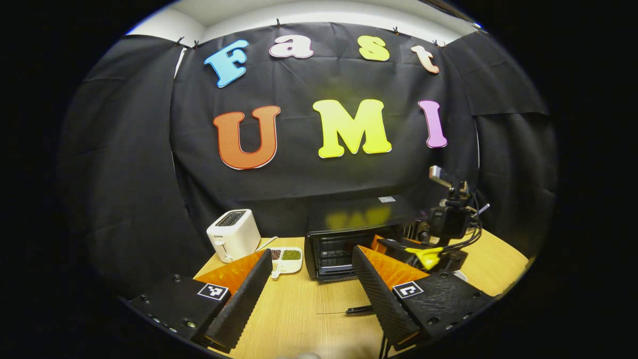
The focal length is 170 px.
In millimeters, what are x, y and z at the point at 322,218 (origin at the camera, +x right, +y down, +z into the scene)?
(11, 118, 444)

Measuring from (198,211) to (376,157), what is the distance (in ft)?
2.932

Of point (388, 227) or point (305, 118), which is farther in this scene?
point (305, 118)

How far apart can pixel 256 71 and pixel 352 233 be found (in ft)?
2.800

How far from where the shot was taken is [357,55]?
65.0 cm

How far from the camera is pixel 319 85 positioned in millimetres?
678

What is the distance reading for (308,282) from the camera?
40.1cm

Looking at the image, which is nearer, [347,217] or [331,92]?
[347,217]

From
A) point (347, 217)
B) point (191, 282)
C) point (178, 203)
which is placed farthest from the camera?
point (178, 203)

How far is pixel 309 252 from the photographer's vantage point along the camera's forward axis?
1.247 ft

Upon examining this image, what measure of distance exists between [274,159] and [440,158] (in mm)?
848

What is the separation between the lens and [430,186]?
754 millimetres

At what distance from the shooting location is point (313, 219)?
446 mm

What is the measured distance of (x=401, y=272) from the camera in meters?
0.090

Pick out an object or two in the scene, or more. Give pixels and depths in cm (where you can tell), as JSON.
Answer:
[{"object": "oven", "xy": [347, 239]}, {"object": "wooden table", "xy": [293, 318]}, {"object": "white toaster", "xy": [234, 233], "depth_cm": 44.2}]

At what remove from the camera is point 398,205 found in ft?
1.534

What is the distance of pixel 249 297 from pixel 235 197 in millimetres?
684

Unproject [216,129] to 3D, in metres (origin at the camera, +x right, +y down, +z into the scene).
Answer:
(-0.456, -0.254, 0.628)
